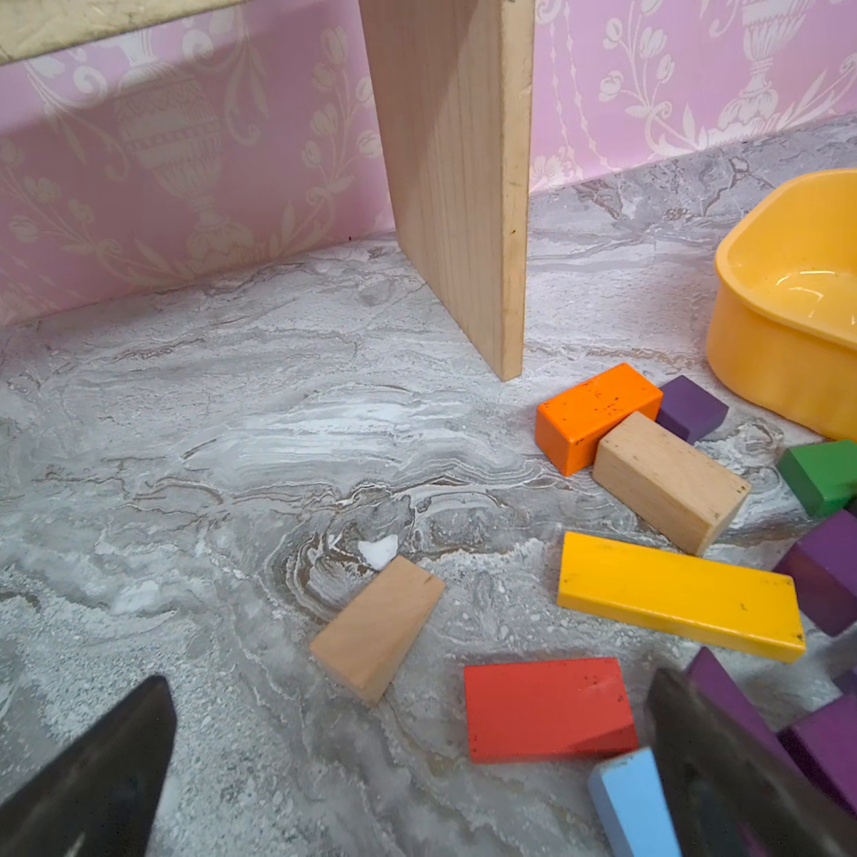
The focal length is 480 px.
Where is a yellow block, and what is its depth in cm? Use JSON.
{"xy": [710, 602], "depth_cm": 19.6}
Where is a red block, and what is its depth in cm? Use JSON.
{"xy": [548, 709], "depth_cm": 17.9}
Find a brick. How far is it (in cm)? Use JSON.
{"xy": [848, 569], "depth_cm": 18.3}
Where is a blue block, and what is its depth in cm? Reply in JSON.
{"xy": [624, 780], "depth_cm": 15.1}
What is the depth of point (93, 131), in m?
0.399
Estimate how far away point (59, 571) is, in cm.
26.8
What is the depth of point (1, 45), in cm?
13.8
